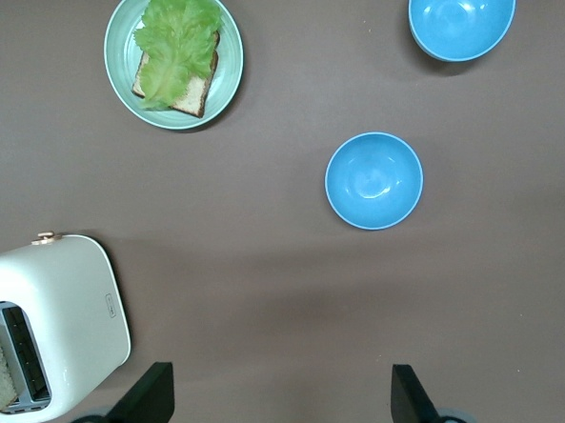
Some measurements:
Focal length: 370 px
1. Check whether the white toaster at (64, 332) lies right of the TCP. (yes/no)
No
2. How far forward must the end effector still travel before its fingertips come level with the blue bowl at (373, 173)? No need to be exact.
39 cm from the fingertips.
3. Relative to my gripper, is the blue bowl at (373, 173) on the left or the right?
Looks like right.
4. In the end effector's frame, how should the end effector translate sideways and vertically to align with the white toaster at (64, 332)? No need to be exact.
The gripper should go 30 cm left and 9 cm down.
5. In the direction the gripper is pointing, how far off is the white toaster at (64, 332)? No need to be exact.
29 cm forward.
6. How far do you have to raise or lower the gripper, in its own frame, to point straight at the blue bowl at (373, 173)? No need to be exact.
For the arm to point straight at the blue bowl at (373, 173), its up/down shift in the gripper frame is 12 cm up.
